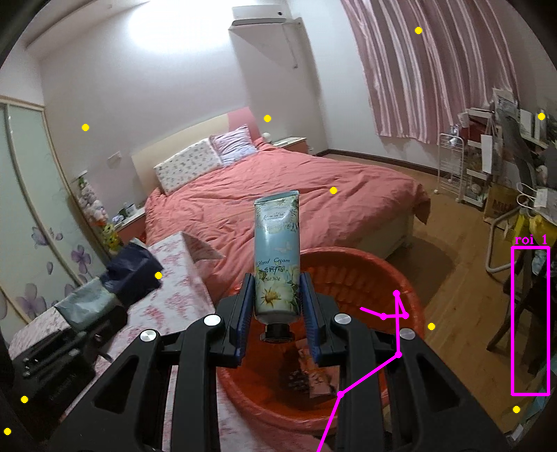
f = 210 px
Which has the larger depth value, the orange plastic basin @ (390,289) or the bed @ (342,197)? The bed
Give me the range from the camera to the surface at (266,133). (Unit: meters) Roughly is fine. 2.5 m
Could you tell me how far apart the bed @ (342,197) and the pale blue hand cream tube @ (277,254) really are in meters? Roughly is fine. 0.9 m
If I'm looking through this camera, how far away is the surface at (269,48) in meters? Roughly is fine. 2.1 m
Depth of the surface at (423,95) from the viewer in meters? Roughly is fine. 1.4 m
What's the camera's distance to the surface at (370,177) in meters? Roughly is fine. 1.0 m
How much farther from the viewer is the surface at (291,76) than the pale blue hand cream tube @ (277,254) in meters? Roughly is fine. 2.3 m
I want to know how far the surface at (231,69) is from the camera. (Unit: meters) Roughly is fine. 2.0 m
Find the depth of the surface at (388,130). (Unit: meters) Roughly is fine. 2.0 m
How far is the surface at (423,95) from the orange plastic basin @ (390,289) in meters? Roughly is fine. 2.1 m
